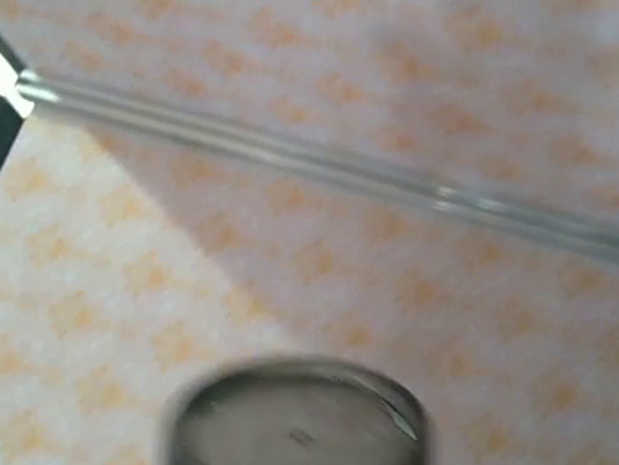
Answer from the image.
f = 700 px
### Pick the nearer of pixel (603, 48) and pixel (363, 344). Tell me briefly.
Pixel (603, 48) is closest.

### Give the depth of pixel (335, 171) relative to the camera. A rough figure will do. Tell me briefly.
That's 0.84 m.

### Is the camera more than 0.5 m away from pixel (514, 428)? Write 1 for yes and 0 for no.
1

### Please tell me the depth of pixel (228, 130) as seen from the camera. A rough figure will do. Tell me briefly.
Looks like 0.86 m.

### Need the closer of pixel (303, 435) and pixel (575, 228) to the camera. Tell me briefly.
It's pixel (303, 435).

